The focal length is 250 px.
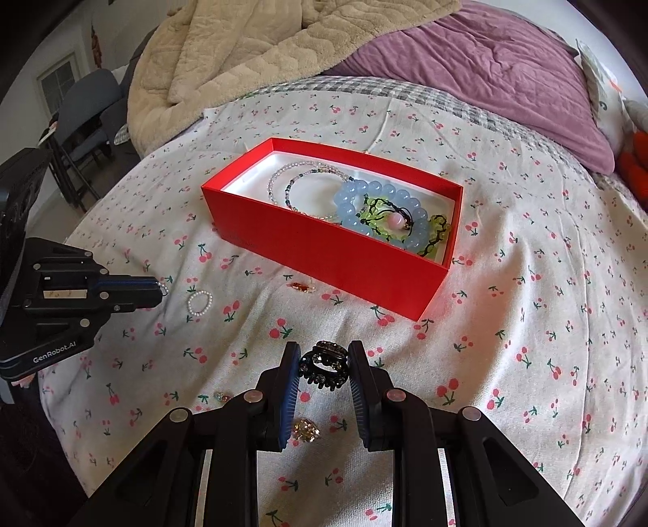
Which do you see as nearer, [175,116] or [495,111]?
[495,111]

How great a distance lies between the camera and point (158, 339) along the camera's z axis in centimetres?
15.6

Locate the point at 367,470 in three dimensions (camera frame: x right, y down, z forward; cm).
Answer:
(2.2, 9.6, 10.3)

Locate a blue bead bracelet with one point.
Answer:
(364, 199)

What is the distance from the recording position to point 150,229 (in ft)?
0.729

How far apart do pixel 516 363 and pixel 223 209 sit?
23.8 centimetres

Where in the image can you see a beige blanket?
[251, 53]

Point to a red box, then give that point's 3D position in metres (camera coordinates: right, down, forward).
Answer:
(324, 251), at (-0.001, -0.020, 0.150)

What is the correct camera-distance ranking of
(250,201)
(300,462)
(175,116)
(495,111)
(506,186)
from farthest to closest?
(175,116)
(495,111)
(506,186)
(250,201)
(300,462)

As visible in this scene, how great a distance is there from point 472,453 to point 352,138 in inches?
13.58

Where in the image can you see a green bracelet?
(438, 226)

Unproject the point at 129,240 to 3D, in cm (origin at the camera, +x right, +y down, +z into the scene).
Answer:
(-22.5, -5.2, 22.0)

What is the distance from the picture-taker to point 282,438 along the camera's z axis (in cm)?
6.6

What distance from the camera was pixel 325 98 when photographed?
32.0cm

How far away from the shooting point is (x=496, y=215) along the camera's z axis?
0.192m

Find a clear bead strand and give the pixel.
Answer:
(299, 164)

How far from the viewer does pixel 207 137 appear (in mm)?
375

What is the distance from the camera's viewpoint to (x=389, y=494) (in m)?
0.087

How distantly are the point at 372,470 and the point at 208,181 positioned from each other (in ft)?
0.716

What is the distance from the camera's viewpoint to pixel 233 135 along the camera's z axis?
310 mm

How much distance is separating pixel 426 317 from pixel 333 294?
6.6 cm

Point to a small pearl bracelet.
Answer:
(199, 302)

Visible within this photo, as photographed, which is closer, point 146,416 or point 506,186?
point 146,416
